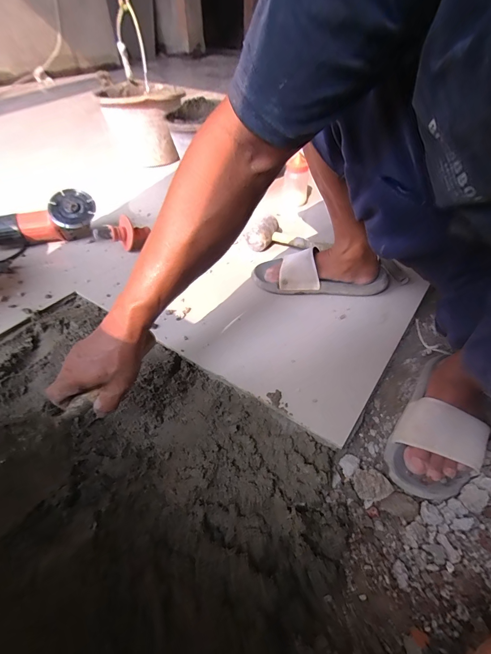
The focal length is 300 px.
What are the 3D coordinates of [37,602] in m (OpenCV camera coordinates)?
(-0.213, 0.284, 0.279)

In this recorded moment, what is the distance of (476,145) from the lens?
20.6 cm

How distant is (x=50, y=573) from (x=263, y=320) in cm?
46.7

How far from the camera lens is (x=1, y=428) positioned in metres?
0.312

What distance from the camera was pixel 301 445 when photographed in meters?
0.405

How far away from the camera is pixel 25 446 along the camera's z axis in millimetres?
316

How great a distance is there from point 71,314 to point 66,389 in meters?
0.331

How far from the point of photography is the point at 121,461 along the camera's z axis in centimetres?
38.9

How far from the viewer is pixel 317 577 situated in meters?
0.297

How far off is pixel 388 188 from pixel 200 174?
227 mm

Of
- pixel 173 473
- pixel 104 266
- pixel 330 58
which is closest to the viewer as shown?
pixel 330 58

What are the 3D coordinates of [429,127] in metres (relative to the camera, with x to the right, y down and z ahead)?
(0.138, -0.145, 0.246)

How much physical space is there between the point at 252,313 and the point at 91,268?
39.6cm

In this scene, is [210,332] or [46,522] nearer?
[46,522]

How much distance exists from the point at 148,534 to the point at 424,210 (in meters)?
0.479

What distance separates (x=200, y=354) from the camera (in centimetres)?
52.1

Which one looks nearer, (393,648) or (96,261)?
(393,648)

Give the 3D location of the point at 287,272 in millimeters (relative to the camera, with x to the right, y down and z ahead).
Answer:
(84, -101, 619)

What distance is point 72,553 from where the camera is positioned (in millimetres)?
306

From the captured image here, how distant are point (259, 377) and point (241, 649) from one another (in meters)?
0.323

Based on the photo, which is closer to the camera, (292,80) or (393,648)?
(292,80)

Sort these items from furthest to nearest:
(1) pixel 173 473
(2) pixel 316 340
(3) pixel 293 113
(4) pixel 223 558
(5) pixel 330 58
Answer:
(2) pixel 316 340
(1) pixel 173 473
(4) pixel 223 558
(3) pixel 293 113
(5) pixel 330 58

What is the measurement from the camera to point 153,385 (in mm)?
488
